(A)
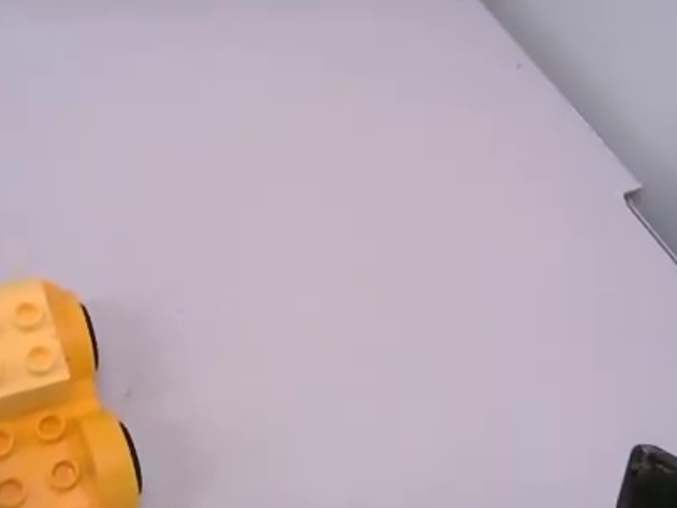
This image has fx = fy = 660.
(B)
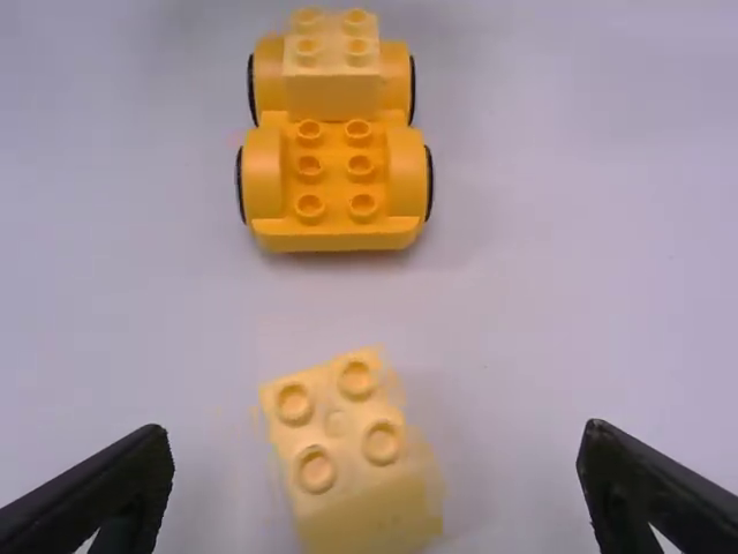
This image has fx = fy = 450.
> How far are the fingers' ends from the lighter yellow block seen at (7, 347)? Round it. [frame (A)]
roughly 14 cm
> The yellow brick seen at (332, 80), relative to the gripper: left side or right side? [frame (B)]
Pretty sure it's left.
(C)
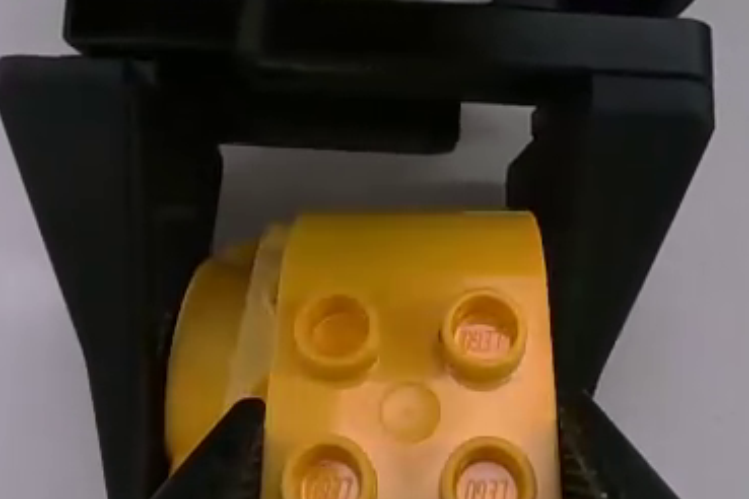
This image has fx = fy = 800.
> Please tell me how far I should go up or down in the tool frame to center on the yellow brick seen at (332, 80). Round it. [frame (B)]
Roughly 7 cm up.
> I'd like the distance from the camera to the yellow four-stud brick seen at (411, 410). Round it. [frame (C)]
Maybe 9 cm.
